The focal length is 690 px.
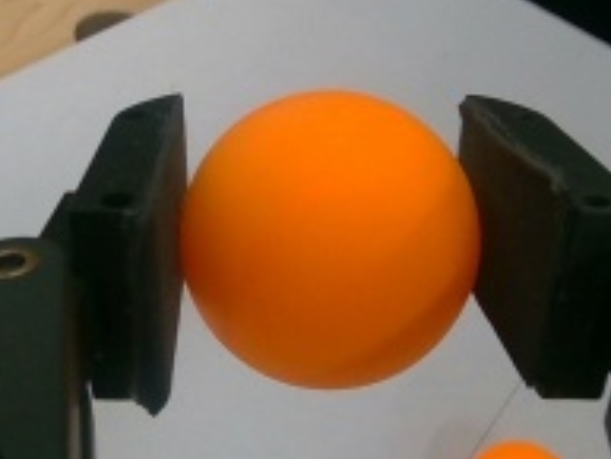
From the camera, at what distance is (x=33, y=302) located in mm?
69

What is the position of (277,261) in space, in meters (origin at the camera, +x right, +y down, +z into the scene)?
(-0.004, 0.004, 0.092)

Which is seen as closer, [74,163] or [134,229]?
[134,229]

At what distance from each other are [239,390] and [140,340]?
201 mm

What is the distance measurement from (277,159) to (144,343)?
0.031 m

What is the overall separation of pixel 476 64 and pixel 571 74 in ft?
0.231

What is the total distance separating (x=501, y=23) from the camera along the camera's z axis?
499 mm

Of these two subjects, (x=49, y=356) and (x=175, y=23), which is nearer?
(x=49, y=356)

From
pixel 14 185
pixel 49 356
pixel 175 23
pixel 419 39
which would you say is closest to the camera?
pixel 49 356

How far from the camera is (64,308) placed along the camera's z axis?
2.75 inches

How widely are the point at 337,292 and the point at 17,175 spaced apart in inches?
10.92

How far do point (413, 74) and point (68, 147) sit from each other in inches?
8.64

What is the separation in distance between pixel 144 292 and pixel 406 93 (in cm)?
36.4

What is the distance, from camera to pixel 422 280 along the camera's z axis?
0.094 metres

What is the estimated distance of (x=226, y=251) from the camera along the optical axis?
3.77 inches

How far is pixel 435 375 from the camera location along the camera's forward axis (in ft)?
0.995

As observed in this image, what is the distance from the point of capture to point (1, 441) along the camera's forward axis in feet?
0.175

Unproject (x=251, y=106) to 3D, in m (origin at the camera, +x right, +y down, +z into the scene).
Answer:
(-0.031, -0.071, 0.390)

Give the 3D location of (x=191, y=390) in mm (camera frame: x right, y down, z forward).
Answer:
(-46, 64, 275)

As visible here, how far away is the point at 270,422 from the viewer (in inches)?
10.77

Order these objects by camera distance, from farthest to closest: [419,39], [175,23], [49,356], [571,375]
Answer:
1. [419,39]
2. [175,23]
3. [571,375]
4. [49,356]

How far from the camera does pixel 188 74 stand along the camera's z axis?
39.6 cm

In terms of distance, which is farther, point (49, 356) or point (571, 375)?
point (571, 375)
